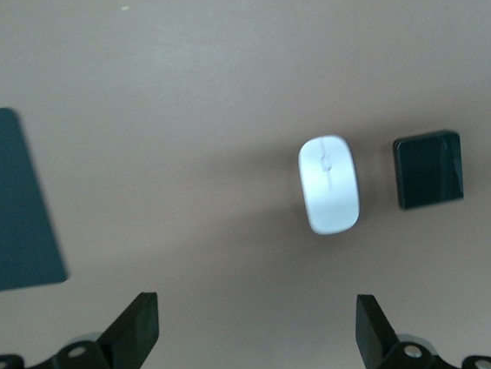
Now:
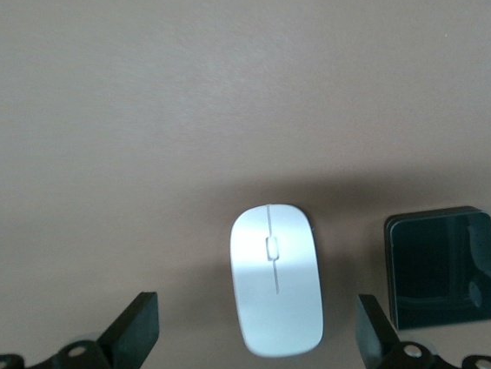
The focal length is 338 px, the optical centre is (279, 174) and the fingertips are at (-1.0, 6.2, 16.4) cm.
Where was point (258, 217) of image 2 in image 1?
[315, 145]
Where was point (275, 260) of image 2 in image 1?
[328, 170]
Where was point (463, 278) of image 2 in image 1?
[443, 173]
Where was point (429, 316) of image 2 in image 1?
[423, 198]
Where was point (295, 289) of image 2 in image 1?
[341, 187]
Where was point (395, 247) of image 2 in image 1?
[401, 158]
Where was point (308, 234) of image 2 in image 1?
[347, 152]
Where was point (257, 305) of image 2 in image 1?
[318, 200]
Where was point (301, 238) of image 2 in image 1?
[343, 155]
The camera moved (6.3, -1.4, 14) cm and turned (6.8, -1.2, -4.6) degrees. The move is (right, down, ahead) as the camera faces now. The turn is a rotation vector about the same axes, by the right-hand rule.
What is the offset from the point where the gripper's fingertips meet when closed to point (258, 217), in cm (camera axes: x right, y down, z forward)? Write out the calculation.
Match in image 1: (315, 145)
Lens distortion: small
Corrected for the turn = (315, 145) rotated by (-6.8, 1.2, 4.6) degrees = (323, 188)
Disparity in x = 323 − 258 = 65 px
Pixels from centre = 323 − 279 = 44 px
Depth = (focal length × move right − pixels from centre × move ahead) ÷ disparity = (338 × 6.3 − 44 × 14) ÷ 65 = (2129.4 − 616) ÷ 65 = 1513.4 ÷ 65 = 23.3 cm
Right of the camera = (x − centre x) × depth ÷ focal length = (258 − 279) × 23.3 ÷ 338 = -1.4 cm
Down from the camera = (y − centre y) × depth ÷ focal length = (217 − 174) × 23.3 ÷ 338 = 3.0 cm
Offset = (right, down, depth) − fingertips = (-1.4, 3.0, 23.3) − (-1.0, 6.2, 16.4) = (-0.4, -3.2, 6.9) cm
Between the fingers? no
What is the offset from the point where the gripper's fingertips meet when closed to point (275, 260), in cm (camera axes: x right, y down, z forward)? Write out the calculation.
Match in image 1: (328, 170)
Lens distortion: small
Corrected for the turn = (328, 170) rotated by (-6.8, 1.2, 4.6) degrees = (334, 215)
Disparity in x = 334 − 275 = 59 px
Pixels from centre = 334 − 279 = 55 px
Depth = (focal length × move right − pixels from centre × move ahead) ÷ disparity = (338 × 6.3 − 55 × 14) ÷ 59 = (2129.4 − 770) ÷ 59 = 1359.4 ÷ 59 = 23.0 cm
Right of the camera = (x − centre x) × depth ÷ focal length = (275 − 279) × 23.0 ÷ 338 = -0.3 cm
Down from the camera = (y − centre y) × depth ÷ focal length = (260 − 174) × 23.0 ÷ 338 = 5.9 cm
Offset = (right, down, depth) − fingertips = (-0.3, 5.9, 23.0) − (-1.0, 6.2, 16.4) = (0.7, -0.3, 6.6) cm
Between the fingers? no
